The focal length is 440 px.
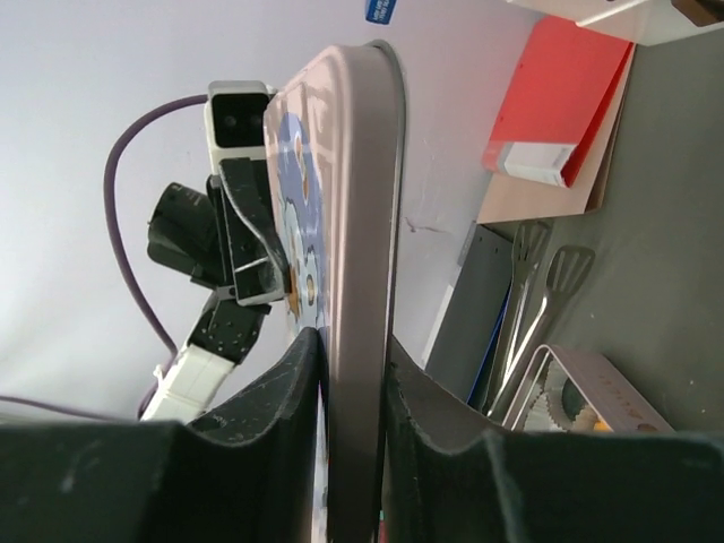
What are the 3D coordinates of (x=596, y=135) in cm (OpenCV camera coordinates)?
(25.6, -15.3, 47.9)

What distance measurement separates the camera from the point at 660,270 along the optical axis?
14.54 inches

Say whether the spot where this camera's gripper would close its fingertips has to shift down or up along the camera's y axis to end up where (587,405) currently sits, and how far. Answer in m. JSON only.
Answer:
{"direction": "down", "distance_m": 0.091}

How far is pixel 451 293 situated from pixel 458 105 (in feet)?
1.10

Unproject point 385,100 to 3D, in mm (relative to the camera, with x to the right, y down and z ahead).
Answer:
(5, -34, 87)

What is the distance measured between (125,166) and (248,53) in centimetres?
28.2

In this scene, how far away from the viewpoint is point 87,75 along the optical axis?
711 mm

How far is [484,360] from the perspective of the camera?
63.3 centimetres

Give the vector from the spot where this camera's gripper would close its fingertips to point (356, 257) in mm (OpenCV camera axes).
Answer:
(3, -24, -56)

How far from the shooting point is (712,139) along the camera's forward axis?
1.124ft

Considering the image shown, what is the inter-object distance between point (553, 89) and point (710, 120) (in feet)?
0.89

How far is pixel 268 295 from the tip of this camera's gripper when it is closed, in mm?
131

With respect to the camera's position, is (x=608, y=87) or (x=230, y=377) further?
(x=230, y=377)

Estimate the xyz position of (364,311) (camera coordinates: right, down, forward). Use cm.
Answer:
(0.1, 0.8, 9.6)

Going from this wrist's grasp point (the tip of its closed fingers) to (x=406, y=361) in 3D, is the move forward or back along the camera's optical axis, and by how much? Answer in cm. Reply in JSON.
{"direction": "back", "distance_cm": 3.9}

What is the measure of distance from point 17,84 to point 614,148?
0.87 m

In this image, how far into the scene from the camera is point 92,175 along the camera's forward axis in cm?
75.2

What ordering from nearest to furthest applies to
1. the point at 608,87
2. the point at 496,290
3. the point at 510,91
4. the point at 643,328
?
the point at 643,328 → the point at 608,87 → the point at 496,290 → the point at 510,91

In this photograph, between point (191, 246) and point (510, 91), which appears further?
point (510, 91)

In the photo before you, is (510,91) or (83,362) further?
(83,362)

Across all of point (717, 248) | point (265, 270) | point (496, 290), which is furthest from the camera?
point (496, 290)

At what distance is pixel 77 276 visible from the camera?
795mm

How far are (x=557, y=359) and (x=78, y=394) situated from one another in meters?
0.88

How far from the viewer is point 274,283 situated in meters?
0.26

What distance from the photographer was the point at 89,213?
2.520 feet

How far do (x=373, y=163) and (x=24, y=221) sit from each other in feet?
2.95

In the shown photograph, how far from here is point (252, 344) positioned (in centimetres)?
42.7
